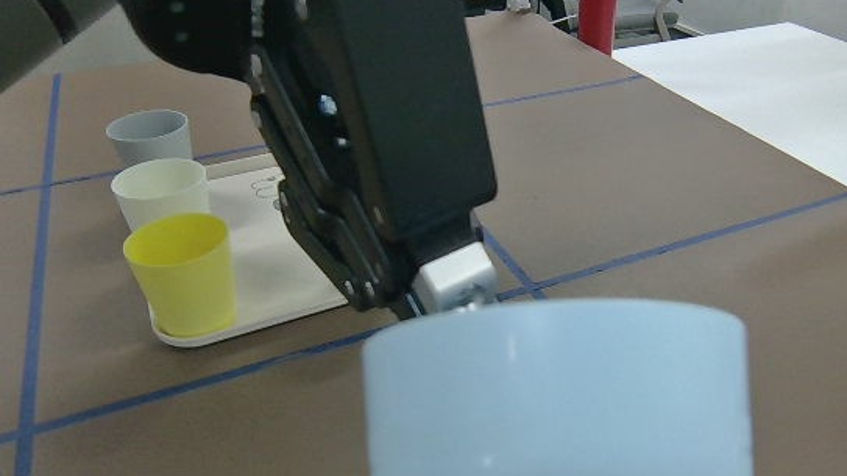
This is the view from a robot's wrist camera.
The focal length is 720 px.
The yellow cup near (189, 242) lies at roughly 58.4 cm from the camera.
